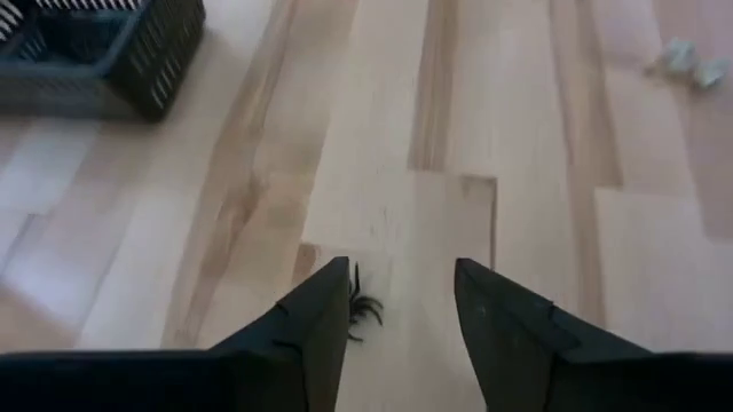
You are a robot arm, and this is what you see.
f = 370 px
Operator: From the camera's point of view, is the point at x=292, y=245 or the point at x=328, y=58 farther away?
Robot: The point at x=328, y=58.
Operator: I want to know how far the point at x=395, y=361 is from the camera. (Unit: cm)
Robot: Roughly 14.6 cm.
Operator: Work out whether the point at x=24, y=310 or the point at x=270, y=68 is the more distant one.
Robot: The point at x=270, y=68.
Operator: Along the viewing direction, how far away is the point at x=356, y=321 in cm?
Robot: Roughly 15.4 cm.
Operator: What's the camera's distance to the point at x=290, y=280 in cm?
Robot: Roughly 16.3 cm.
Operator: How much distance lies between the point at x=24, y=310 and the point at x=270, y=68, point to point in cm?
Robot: Roughly 17.1 cm.
